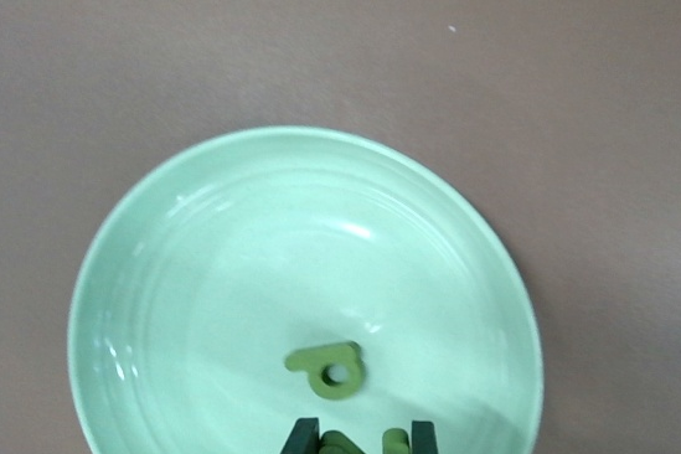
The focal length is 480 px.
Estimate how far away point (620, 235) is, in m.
0.198
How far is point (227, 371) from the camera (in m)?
0.221
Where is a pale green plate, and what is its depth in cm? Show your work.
Pixel: (272, 241)
Opposite edges: (71, 313), (531, 311)
Apparent span = √((531 - 71)² + (313 - 311)²) = 460 px
True span ≈ 19.0 cm
Distance from the camera = focal length × true span / apparent span = 480 × 19.0 / 460 = 19.8 cm
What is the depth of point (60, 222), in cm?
22.7
